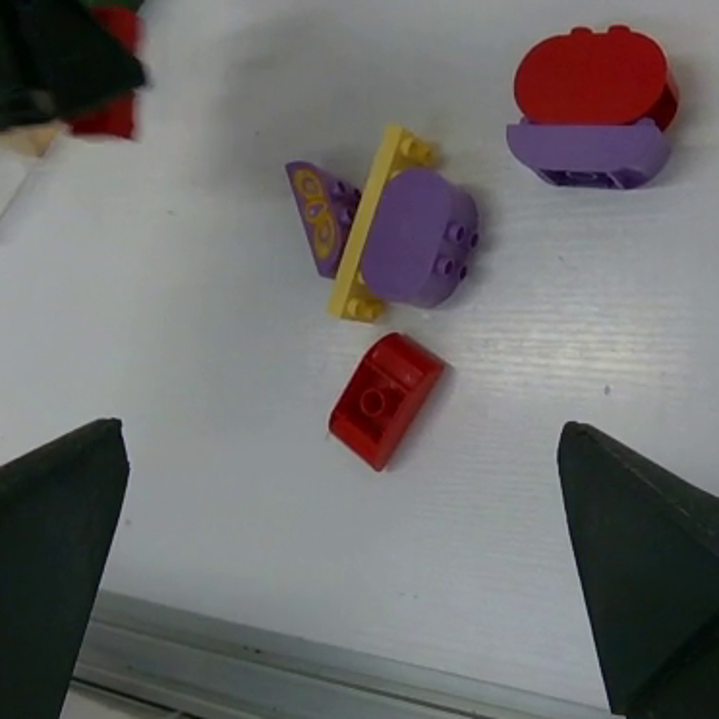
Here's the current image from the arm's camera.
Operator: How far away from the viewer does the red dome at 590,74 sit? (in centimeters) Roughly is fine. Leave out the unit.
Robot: 31
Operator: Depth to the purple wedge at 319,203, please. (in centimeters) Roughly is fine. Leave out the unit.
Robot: 38
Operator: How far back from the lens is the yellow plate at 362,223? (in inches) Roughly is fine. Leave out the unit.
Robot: 14
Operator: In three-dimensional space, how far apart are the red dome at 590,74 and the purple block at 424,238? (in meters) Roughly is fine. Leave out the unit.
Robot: 0.10
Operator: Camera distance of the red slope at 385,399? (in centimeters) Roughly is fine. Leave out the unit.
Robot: 36
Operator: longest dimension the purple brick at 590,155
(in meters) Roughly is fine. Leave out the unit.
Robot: 0.06
